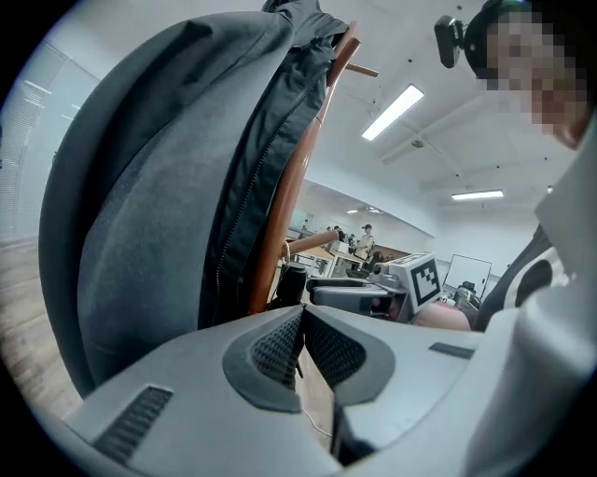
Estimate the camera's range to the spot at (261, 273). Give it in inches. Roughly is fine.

about 7 in

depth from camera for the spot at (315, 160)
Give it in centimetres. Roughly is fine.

about 298 cm

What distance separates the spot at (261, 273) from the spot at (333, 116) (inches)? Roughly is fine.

about 139 in

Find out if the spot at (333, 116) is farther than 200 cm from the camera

yep

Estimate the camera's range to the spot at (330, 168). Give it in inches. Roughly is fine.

about 120 in

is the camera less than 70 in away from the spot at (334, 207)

nope

